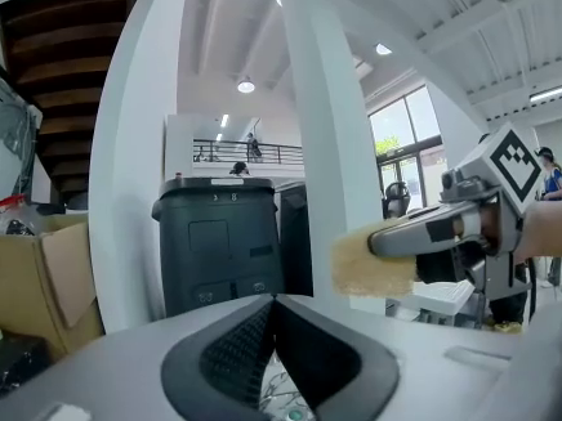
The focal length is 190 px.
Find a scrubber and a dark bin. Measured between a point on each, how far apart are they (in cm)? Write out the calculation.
Scrubber: at (358, 263), depth ≈ 18.2 cm
Dark bin: at (230, 243), depth ≈ 78.8 cm
Difference across the image ≈ 30.0 cm
Depth difference = 78.8 − 18.2 = 60.6 cm
Distance = √(difference across the image² + depth difference²) = √(30.0² + 60.6²) = 67.6 cm
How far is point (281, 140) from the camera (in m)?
6.264
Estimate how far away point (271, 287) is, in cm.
85.4
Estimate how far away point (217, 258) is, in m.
0.759
